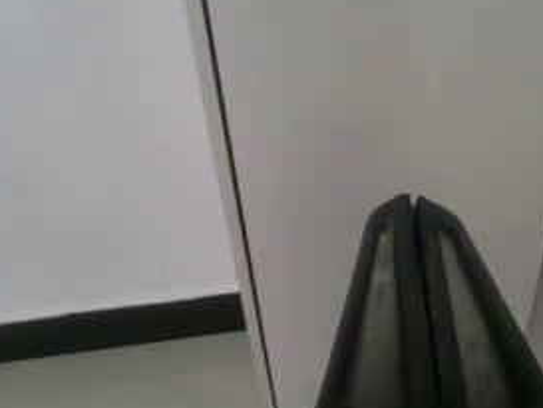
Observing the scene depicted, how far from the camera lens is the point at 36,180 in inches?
31.09

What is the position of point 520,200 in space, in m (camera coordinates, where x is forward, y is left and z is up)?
(0.488, -0.193, 0.003)

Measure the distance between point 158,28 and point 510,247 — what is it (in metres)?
0.41

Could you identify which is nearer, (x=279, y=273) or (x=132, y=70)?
(x=279, y=273)

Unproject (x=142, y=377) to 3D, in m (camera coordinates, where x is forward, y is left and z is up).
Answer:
(0.910, 0.175, -0.239)

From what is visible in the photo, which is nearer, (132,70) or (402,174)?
(402,174)

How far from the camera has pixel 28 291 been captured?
0.89m

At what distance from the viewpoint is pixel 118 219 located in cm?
83.2

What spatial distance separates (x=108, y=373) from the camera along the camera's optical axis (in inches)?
36.33

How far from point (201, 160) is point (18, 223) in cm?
23.6

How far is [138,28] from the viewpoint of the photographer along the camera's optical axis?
27.21 inches

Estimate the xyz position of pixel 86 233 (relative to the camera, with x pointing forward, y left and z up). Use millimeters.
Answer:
(841, 225, -39)

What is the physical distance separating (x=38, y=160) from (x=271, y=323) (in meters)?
0.38

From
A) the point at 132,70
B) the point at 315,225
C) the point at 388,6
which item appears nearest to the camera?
the point at 388,6

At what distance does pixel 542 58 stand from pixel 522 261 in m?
0.19

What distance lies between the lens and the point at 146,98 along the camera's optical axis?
2.418 ft

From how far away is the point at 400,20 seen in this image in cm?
39.2

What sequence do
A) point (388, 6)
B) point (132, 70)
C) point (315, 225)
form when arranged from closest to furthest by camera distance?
point (388, 6)
point (315, 225)
point (132, 70)

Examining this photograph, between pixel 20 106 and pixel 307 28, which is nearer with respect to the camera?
pixel 307 28

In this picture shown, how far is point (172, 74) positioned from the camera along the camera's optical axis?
0.72 m

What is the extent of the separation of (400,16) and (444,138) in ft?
0.32

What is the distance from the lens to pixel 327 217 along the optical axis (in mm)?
477

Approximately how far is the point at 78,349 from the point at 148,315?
11.5 centimetres
